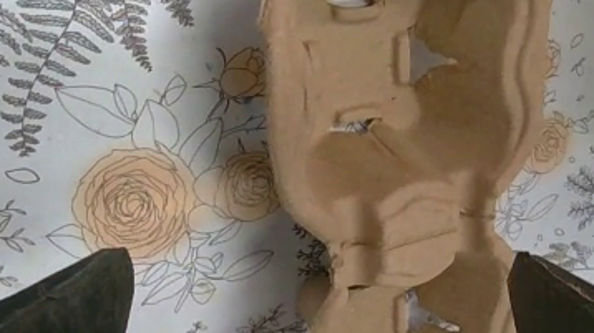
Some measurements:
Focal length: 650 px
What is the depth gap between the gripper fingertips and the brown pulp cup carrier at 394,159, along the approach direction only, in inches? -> Something like 2.9 inches.
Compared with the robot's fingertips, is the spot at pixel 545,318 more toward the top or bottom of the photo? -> The spot at pixel 545,318 is nearer the bottom of the photo than the robot's fingertips.
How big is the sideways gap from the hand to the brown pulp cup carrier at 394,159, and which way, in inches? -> Estimate: 1.0 inches to the right.
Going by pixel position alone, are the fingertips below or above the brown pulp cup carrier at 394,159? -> In the photo, the fingertips are below the brown pulp cup carrier at 394,159.
